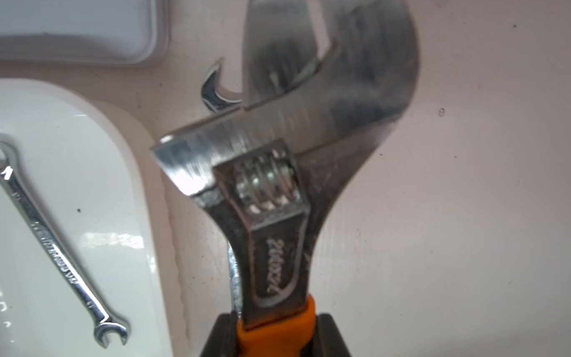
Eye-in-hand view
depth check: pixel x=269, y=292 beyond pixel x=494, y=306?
no

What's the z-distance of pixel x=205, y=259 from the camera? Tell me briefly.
Depth: 22.8 cm.

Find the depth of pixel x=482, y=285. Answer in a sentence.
I'd estimate 26.1 cm.

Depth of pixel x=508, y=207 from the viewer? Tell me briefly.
About 24.4 cm from the camera.

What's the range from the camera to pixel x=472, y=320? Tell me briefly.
About 27.0 cm.

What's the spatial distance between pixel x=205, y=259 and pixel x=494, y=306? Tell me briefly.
Just about 27.0 cm.

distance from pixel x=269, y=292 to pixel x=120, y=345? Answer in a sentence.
The distance is about 23.6 cm.

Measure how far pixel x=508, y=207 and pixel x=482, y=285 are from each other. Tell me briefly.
Roughly 7.1 cm in a straight line.

